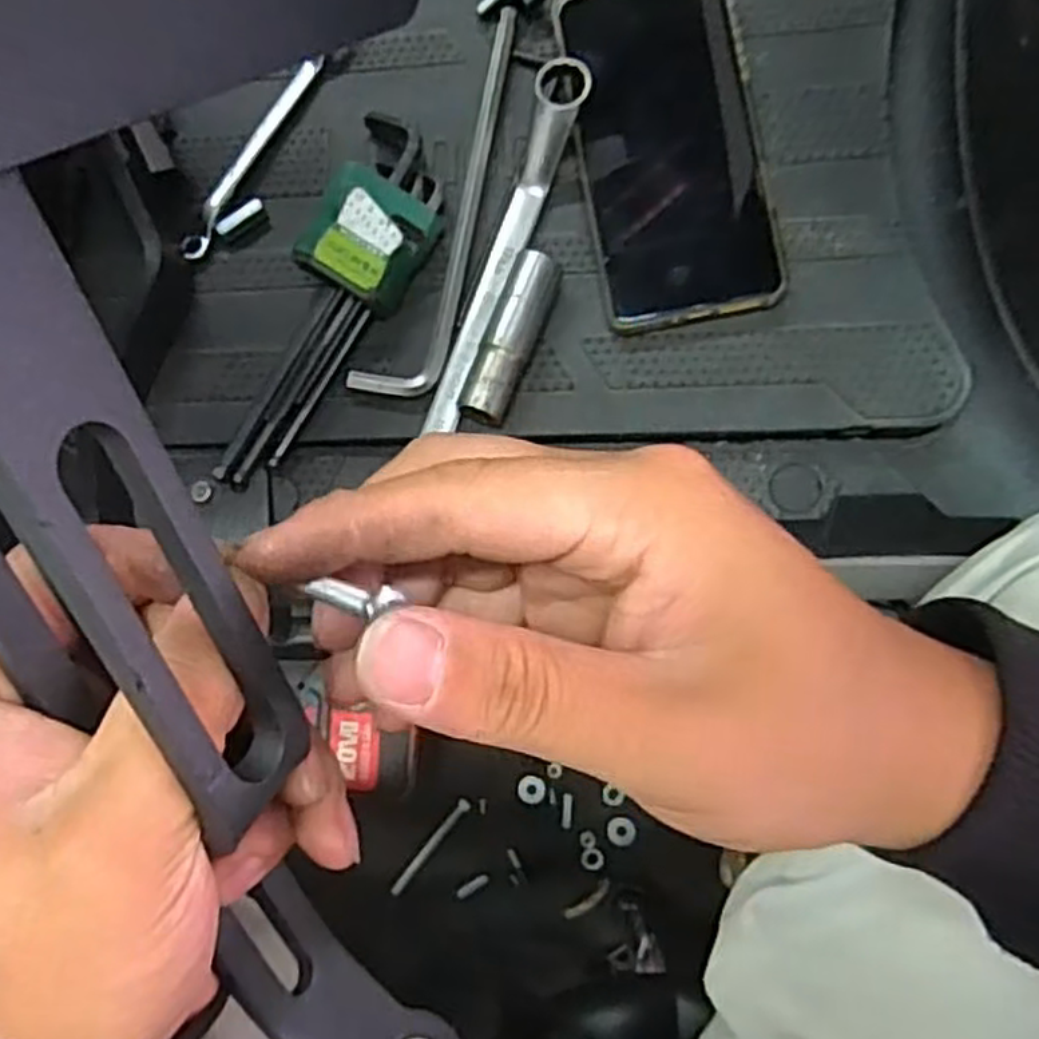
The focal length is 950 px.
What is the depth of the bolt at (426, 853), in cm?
78.0
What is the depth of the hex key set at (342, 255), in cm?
44.3
